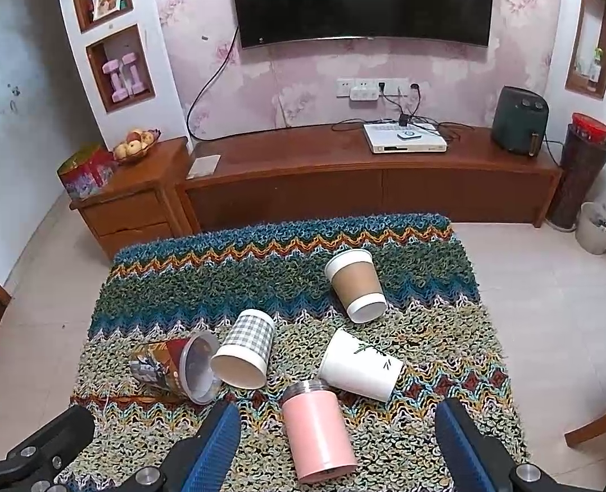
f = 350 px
### So which is further, the bin at pixel (597, 227) or the colorful plastic cup at pixel (177, 369)?
Options: the colorful plastic cup | the bin
the bin

### So which is further, the pink tumbler at pixel (319, 434) or the brown-sleeved cup at pixel (355, 285)?
Options: the brown-sleeved cup | the pink tumbler
the brown-sleeved cup

### So which is further, the point at (561, 283) or the white cup at pixel (361, 365)?
Options: the point at (561, 283) | the white cup at pixel (361, 365)
the point at (561, 283)

### So which is further, the point at (445, 187) or the checked cup at pixel (247, 348)?
Options: the checked cup at pixel (247, 348) | the point at (445, 187)
the point at (445, 187)

